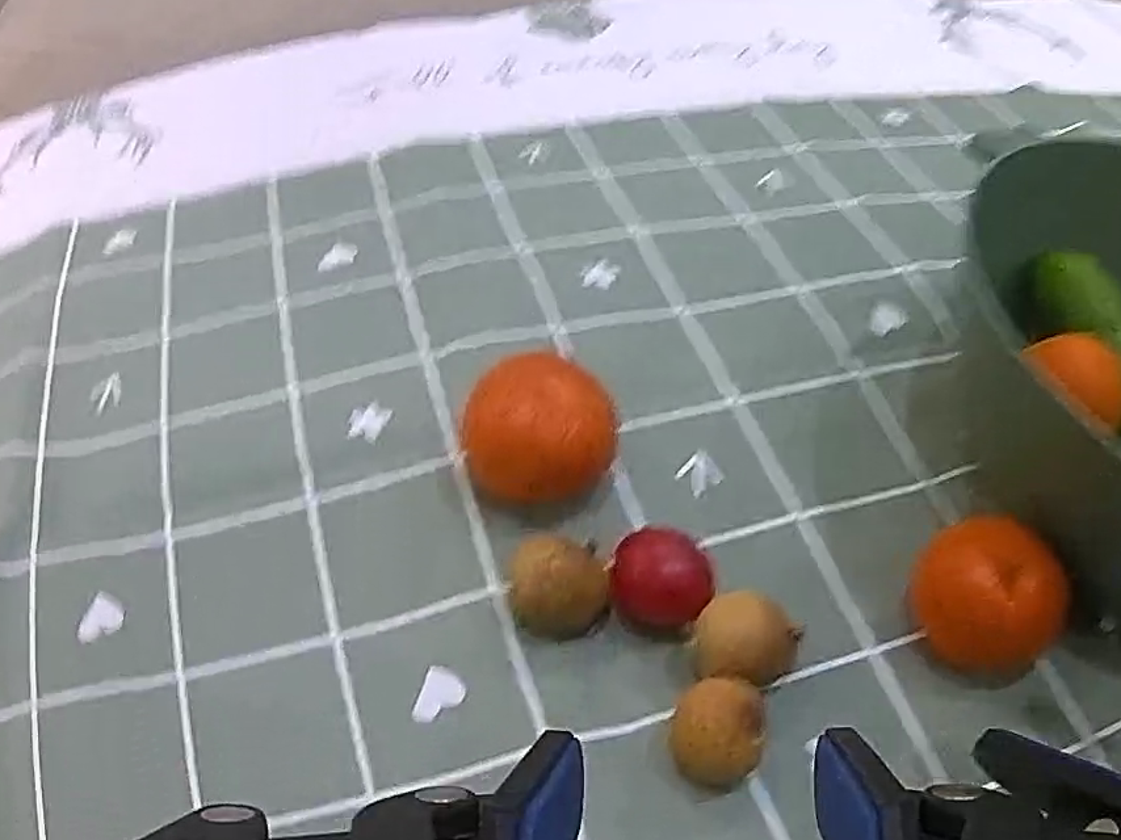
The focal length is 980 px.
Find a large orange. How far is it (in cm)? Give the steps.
Pixel: (987, 582)
Edge pixels: (930, 540), (1042, 651)
Span in pixels = √((1042 - 930)² + (651 - 540)²) = 158 px
Actual span ≈ 4.4 cm
Depth = focal length × actual span / span in pixels = 980 × 4.4 / 158 = 27.3 cm
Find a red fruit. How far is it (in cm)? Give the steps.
Pixel: (659, 570)
Edge pixels: (609, 579), (714, 579)
Span in pixels = 714 - 609 = 105 px
Actual span ≈ 2.8 cm
Depth = focal length × actual span / span in pixels = 980 × 2.8 / 105 = 26.1 cm
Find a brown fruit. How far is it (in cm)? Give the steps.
Pixel: (717, 730)
Edge pixels: (716, 677), (716, 789)
Span in pixels = 789 - 677 = 112 px
Actual span ≈ 2.8 cm
Depth = focal length × actual span / span in pixels = 980 × 2.8 / 112 = 24.5 cm
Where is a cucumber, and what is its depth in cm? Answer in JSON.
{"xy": [1074, 292], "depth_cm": 31.2}
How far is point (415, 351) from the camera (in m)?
0.330
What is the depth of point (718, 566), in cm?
28.8
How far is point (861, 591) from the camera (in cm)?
28.8
